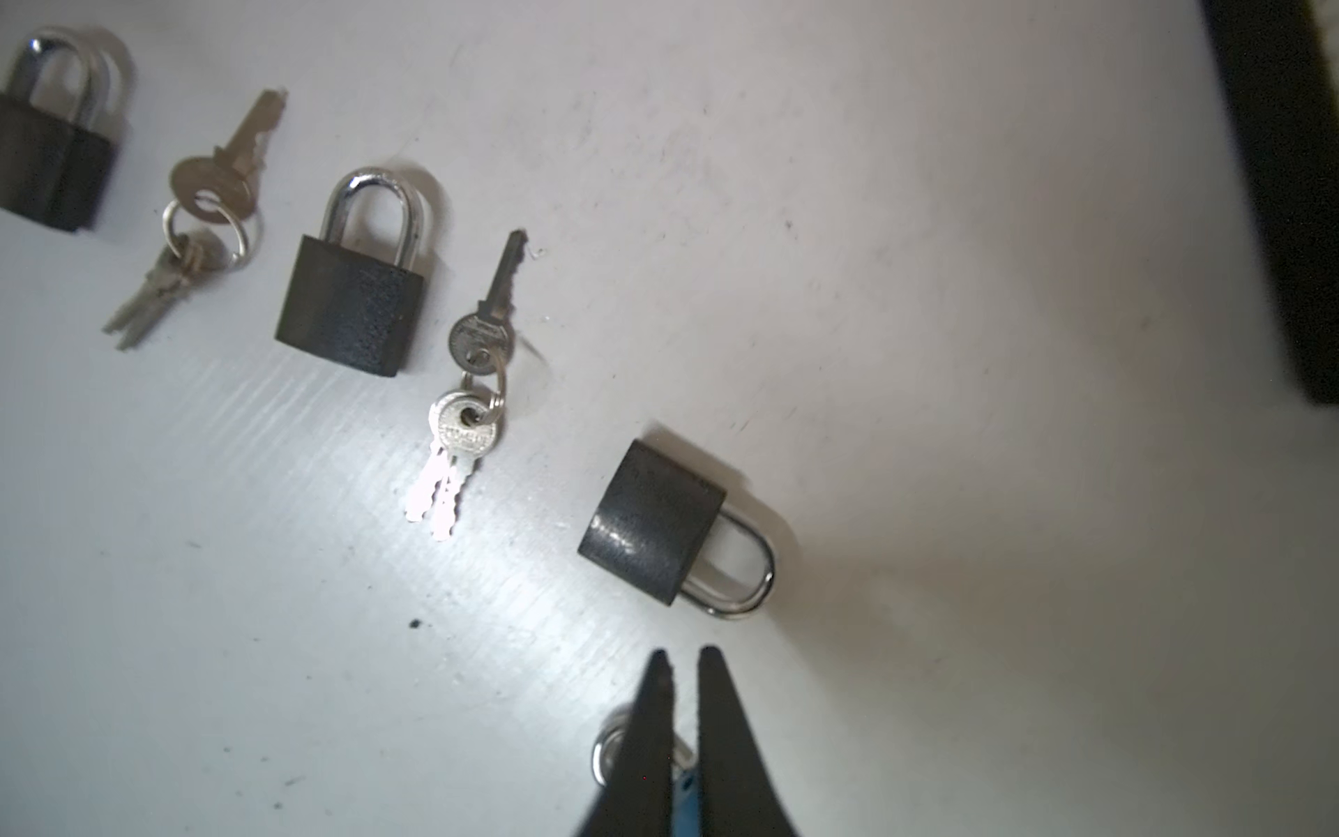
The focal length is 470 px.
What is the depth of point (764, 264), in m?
0.13
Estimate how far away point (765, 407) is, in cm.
13.0
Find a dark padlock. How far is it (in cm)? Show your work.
Location: (351, 306)
Edges: (335, 361), (390, 172)
Apparent size = sqrt((390 - 335)^2 + (361 - 172)^2) = 197 px
Real size ≈ 5.0 cm
Distance = focal length * real size / apparent size = 470 * 5.0 / 197 = 11.9 cm
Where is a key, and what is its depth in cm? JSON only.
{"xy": [220, 172], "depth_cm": 13.2}
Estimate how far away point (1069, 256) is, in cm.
12.6
